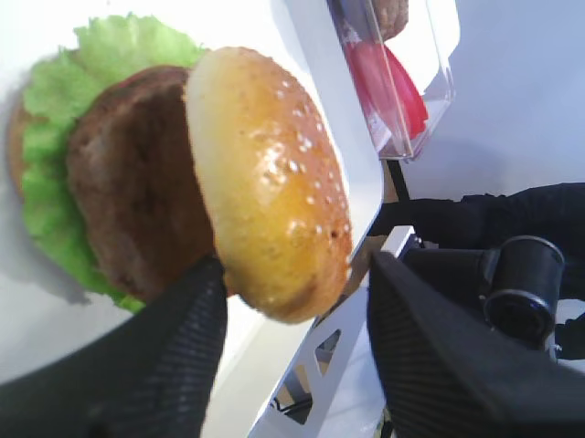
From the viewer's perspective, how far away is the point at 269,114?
116 millimetres

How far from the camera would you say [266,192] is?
0.110m

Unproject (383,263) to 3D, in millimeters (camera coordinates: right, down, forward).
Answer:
(22, 16, 108)

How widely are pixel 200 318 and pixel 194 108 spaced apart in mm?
53

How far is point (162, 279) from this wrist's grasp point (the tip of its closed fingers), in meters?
0.054

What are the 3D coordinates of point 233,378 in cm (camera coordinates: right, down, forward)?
(-3.1, 9.2, 23.1)

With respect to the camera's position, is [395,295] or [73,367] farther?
[395,295]

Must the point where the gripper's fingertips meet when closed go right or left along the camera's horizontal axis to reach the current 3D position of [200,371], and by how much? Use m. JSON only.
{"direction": "left", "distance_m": 0.020}

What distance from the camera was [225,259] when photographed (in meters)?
0.114

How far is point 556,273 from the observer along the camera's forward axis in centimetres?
44.7

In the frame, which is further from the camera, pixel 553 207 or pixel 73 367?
pixel 553 207

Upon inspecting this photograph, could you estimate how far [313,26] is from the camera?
0.299 meters

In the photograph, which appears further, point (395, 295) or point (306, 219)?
point (306, 219)

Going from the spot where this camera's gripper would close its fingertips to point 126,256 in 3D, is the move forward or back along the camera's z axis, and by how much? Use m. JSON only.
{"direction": "forward", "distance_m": 0.020}

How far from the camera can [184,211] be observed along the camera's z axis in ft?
0.523

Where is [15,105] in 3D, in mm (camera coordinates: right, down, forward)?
(-95, -32, 153)

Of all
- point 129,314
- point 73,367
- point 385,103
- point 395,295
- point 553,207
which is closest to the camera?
point 73,367

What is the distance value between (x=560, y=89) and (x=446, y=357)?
71.10 inches

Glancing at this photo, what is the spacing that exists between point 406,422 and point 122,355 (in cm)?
5.7

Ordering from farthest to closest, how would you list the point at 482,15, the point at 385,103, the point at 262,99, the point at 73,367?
the point at 482,15
the point at 385,103
the point at 262,99
the point at 73,367

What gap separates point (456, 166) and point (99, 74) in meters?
1.937

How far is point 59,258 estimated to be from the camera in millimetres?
146

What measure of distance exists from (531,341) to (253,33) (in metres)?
0.382

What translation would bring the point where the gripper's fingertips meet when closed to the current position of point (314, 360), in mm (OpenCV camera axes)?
(23, 160, 399)

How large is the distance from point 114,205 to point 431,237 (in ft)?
4.980

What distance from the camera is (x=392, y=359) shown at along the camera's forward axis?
0.324 feet

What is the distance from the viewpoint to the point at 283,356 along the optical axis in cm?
23.6
